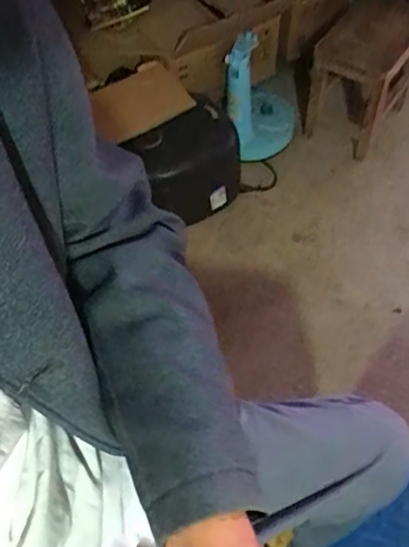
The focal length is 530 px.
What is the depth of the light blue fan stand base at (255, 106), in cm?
119.7
